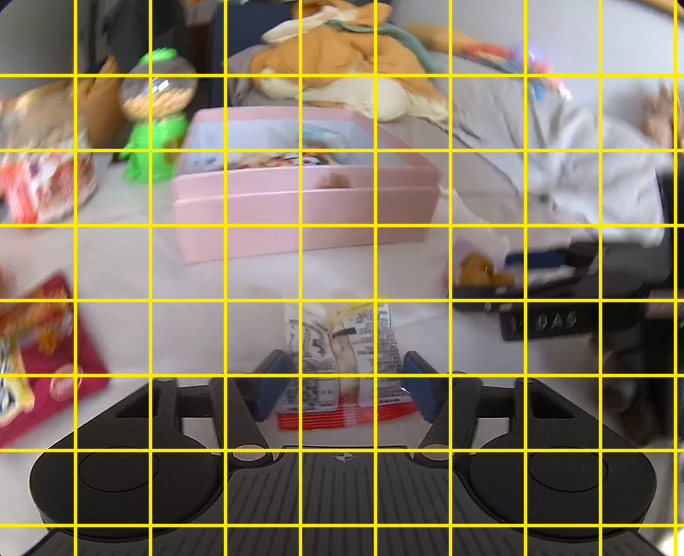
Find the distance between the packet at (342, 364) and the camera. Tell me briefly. Somewhere near 155 mm.
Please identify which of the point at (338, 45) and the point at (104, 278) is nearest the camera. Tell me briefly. The point at (104, 278) is closer to the camera.
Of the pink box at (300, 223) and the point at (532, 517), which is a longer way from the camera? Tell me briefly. The pink box at (300, 223).
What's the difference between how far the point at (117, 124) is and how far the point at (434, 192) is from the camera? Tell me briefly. It's 918 mm deeper.
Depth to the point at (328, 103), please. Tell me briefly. It's roughly 867 mm from the lens.
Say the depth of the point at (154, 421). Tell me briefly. I'd say 64 mm.
